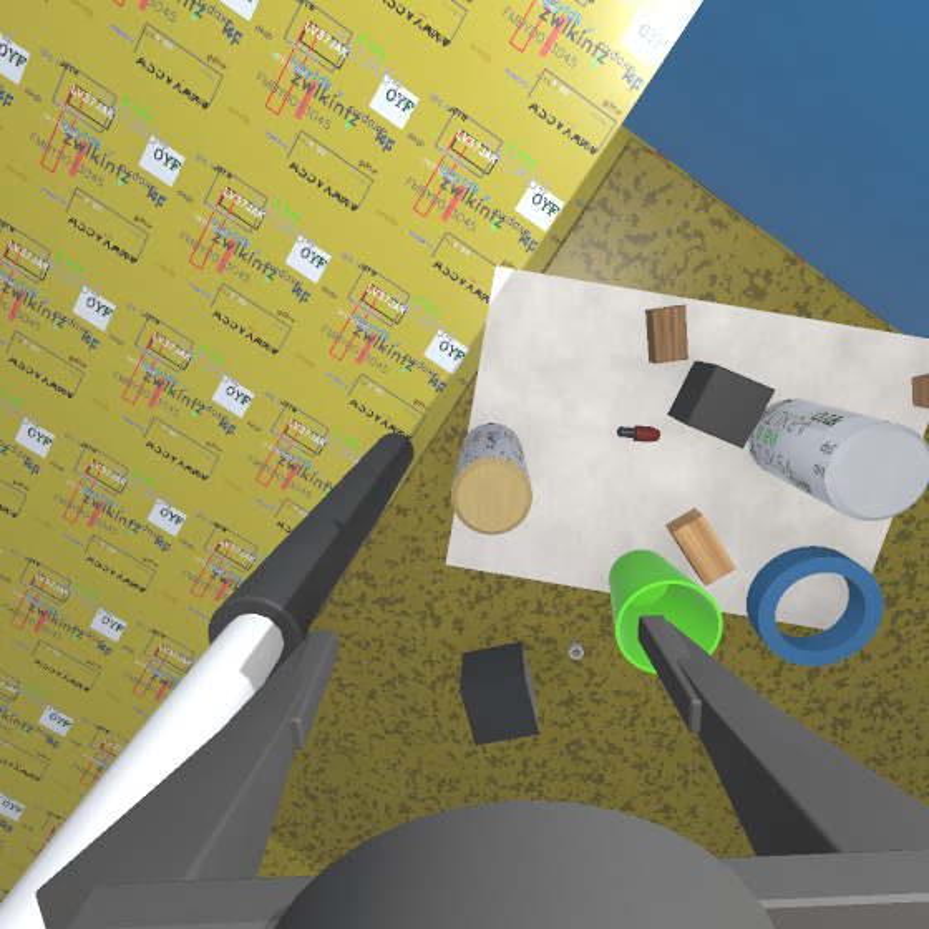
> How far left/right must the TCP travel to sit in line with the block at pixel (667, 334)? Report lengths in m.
0.156 right
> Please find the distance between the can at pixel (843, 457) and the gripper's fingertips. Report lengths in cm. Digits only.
32.7
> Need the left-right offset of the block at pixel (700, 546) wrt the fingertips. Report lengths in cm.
19.9 right
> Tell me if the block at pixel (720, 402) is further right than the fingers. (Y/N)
Y
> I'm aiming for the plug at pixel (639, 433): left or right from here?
right
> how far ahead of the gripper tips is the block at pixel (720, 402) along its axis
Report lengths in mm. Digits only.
300
